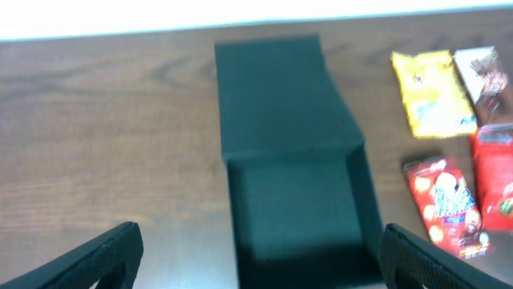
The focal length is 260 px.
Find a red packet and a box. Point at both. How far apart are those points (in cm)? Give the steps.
Red packet: pixel (441, 192), depth ≈ 38.3 cm
Box: pixel (309, 228), depth ≈ 40.4 cm
Gap across the image ≈ 20.2 cm
Depth gap = 40.4 - 38.3 = 2.1 cm
Straight-line distance = sqrt(gap across the image^2 + depth gap^2) = sqrt(20.2^2 + 2.1^2) = 20.3 cm
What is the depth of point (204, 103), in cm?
45.6
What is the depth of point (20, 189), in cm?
40.4
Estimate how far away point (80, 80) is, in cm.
46.0
